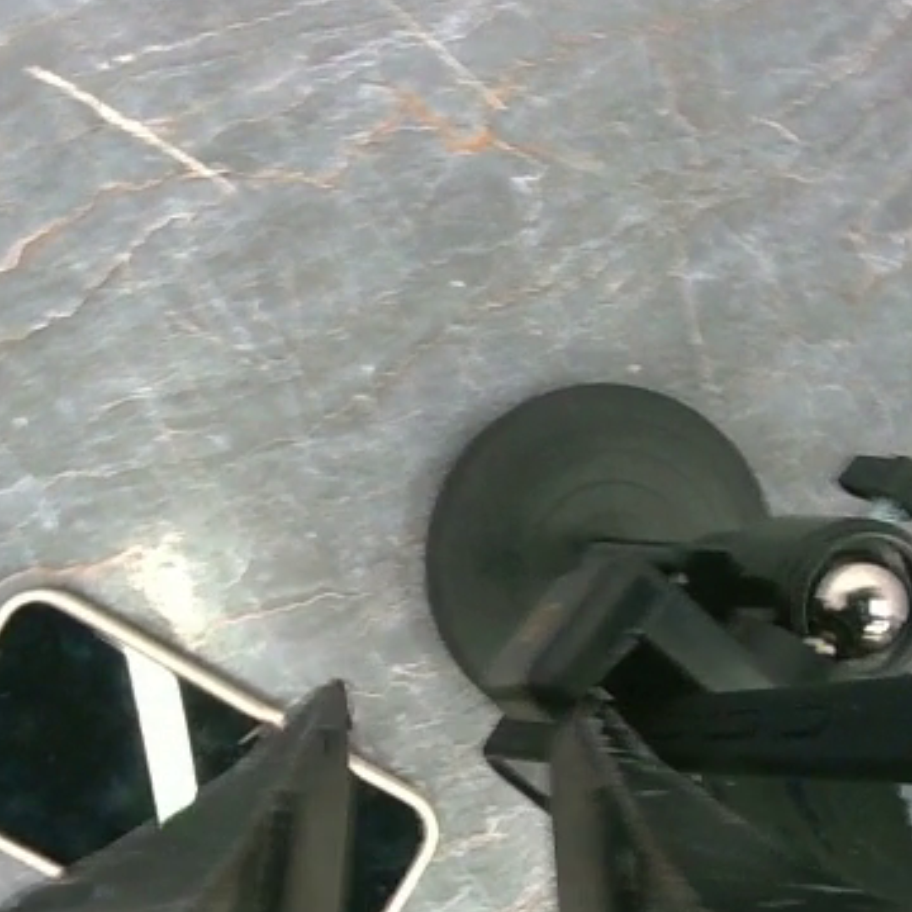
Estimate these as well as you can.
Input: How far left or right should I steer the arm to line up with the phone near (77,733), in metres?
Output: The horizontal offset in the image from the tool tip to the phone near (77,733) is 0.114 metres left.
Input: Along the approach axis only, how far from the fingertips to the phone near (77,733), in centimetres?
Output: The gripper's remaining advance to be level with the phone near (77,733) is 7.6 centimetres.
